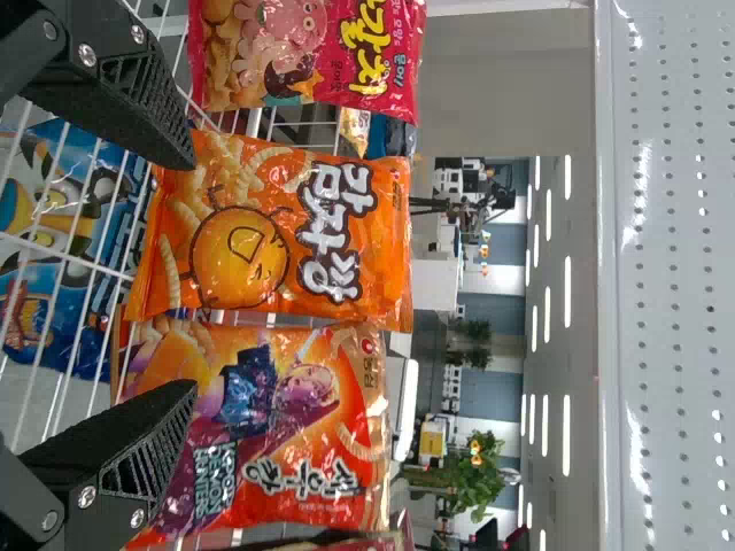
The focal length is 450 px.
please estimate depth for the white perforated panel at (679, 276)
[inches]

14.3

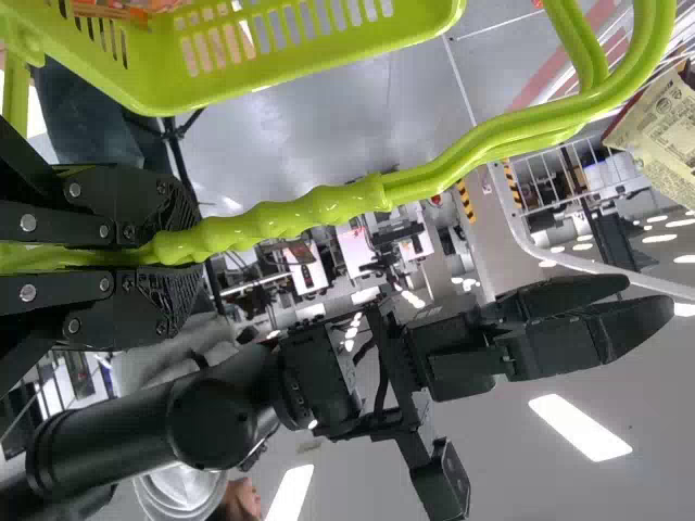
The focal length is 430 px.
please estimate depth for the point at (80, 194)
[inches]

5.6

